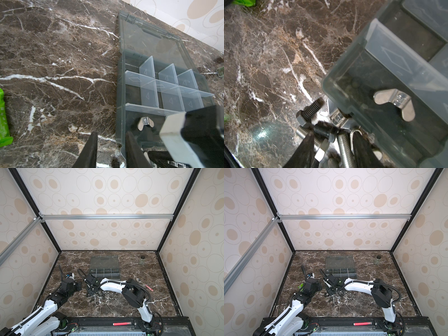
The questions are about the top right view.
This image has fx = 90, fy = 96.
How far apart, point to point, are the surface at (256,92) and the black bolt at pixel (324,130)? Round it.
It comes to 13cm.
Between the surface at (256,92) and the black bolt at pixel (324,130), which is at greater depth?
It's the surface at (256,92).
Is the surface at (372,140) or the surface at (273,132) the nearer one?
That would be the surface at (372,140).
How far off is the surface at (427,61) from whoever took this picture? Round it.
12cm, roughly.
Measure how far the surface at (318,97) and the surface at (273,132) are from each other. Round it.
Just about 10cm.
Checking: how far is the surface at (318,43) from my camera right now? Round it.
About 14cm.
